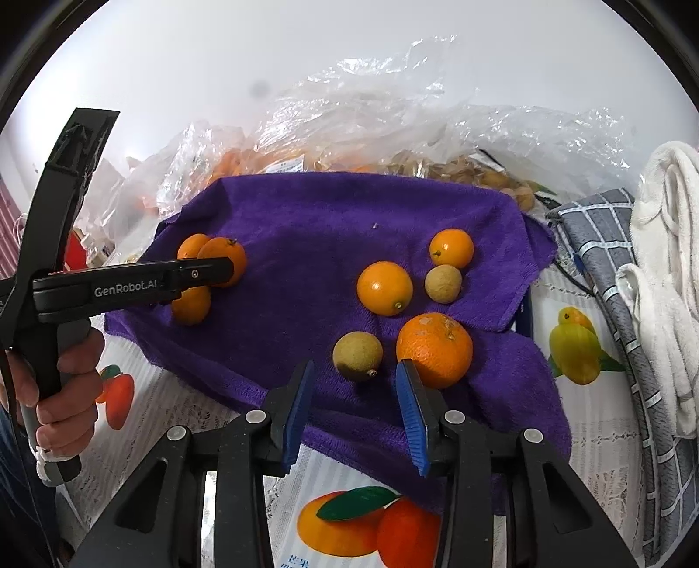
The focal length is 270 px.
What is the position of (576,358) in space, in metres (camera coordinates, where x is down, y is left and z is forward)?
(0.042, -0.153, 0.134)

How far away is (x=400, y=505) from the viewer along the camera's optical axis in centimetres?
10.4

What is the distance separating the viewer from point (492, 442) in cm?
6.5

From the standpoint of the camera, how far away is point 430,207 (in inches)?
8.61

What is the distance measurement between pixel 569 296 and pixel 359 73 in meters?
0.298

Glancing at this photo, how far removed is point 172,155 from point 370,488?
450 millimetres

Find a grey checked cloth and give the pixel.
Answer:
(612, 284)

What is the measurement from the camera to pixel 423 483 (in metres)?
0.091

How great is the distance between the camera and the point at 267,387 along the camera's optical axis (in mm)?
150

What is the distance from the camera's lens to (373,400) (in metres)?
0.139

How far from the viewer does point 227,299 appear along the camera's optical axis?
19.8 centimetres

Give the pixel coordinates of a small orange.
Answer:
(451,248)

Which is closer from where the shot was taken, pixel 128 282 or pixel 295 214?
pixel 128 282

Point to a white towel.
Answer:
(664,262)

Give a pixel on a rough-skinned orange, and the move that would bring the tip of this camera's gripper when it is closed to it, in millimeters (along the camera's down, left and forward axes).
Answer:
(435, 350), offset (-11, -38, -4)

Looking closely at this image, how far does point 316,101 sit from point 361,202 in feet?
0.510

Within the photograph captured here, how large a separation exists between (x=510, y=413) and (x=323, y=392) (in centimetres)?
9.9

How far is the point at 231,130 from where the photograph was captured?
302mm

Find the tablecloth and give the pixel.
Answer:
[581, 437]

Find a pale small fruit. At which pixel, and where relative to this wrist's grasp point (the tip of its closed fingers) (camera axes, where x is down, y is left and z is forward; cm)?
(442, 284), offset (-4.5, -5.4, 3.3)

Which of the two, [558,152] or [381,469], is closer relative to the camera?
[381,469]

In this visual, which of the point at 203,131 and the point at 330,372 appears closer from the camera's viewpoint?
the point at 330,372

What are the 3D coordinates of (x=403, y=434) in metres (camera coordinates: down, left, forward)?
(0.056, -0.020, 0.099)
